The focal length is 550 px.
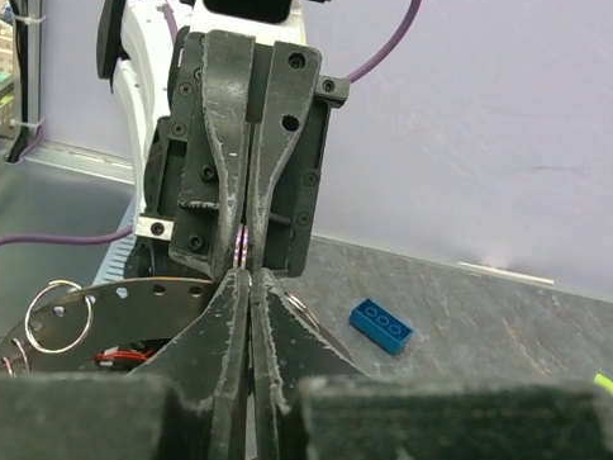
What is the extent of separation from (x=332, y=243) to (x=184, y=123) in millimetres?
523

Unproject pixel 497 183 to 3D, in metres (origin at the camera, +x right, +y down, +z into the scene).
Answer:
(0.267, -0.067, 0.799)

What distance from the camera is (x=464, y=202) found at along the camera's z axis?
0.817 meters

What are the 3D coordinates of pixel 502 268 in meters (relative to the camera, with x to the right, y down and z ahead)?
(0.304, 0.059, 0.889)

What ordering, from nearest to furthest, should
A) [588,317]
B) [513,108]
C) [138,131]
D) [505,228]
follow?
[138,131]
[513,108]
[588,317]
[505,228]

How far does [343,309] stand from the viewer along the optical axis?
64.8 centimetres

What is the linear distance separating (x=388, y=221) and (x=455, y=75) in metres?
0.233

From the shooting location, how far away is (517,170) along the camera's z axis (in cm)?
78.7

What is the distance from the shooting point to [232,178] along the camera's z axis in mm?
187

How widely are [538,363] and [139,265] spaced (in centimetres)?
49.3

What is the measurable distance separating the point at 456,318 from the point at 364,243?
0.676 ft

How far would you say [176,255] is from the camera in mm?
224

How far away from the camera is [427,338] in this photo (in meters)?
0.650

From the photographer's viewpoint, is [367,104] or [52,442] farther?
[367,104]

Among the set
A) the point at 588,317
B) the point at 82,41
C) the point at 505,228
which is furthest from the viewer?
the point at 505,228

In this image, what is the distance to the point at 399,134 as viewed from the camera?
75.2 centimetres

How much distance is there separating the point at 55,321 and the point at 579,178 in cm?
78.5

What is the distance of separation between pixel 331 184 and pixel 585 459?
0.768m

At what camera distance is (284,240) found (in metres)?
0.243

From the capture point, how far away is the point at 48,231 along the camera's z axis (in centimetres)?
60.0

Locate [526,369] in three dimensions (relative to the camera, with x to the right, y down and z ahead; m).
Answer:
(0.251, 0.160, 0.659)

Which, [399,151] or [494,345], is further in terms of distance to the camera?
[399,151]

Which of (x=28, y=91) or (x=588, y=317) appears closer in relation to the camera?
(x=28, y=91)
